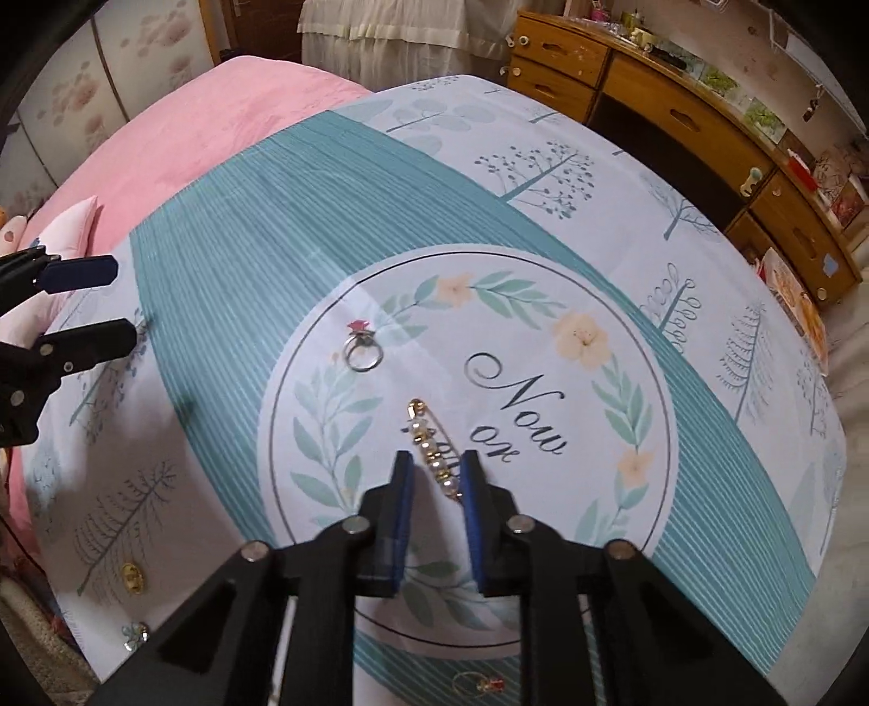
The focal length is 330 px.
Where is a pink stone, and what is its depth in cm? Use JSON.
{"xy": [363, 348], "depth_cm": 15.1}
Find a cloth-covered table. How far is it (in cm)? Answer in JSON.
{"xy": [706, 462], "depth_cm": 13.5}
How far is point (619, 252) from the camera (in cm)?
18.3
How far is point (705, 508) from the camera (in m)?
0.125
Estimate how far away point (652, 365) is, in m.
0.154
